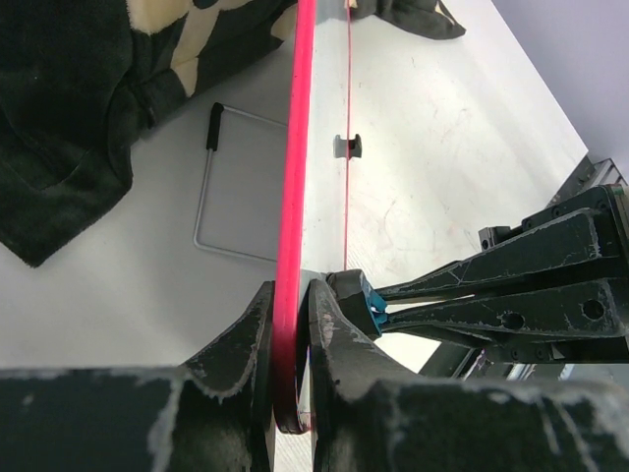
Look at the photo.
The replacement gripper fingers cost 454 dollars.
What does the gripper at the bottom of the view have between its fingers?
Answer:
a long object with a pinkish-red edge
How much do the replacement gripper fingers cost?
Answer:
454 dollars
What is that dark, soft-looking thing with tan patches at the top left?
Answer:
a piece of fabric
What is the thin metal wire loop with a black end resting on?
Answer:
The wire loop is on a white tabletop.
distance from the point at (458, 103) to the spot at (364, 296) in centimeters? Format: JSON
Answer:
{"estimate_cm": 56}
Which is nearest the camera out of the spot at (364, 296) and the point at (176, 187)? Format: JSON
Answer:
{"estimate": "spot at (364, 296)"}
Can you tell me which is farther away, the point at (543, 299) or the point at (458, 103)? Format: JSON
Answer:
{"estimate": "point at (458, 103)"}
